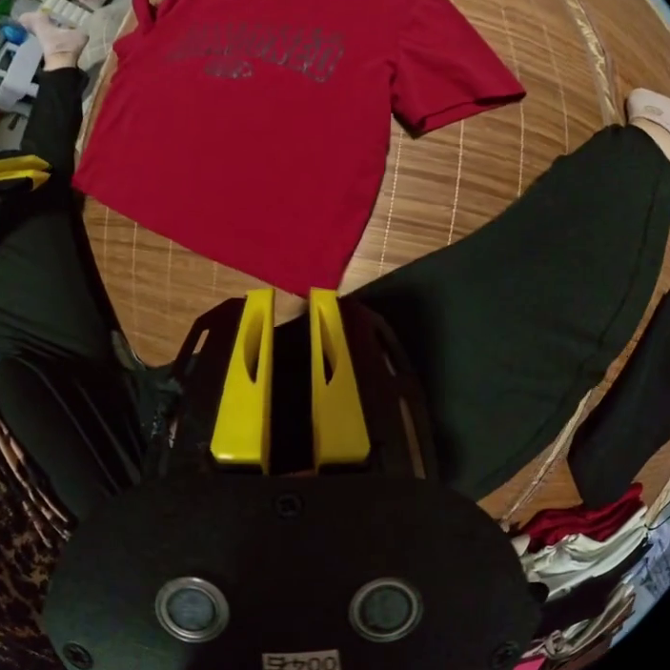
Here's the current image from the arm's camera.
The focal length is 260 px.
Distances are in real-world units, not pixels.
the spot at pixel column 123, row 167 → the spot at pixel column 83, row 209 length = 14.4 cm
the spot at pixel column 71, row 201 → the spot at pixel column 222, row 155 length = 36.2 cm
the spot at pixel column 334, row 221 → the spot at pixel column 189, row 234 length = 20.0 cm
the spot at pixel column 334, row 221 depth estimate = 28.4 cm
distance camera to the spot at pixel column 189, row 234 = 30.7 cm
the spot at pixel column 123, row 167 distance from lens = 28.0 cm
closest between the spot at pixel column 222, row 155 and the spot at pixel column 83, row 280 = the spot at pixel column 222, row 155
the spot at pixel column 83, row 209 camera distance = 31.2 cm
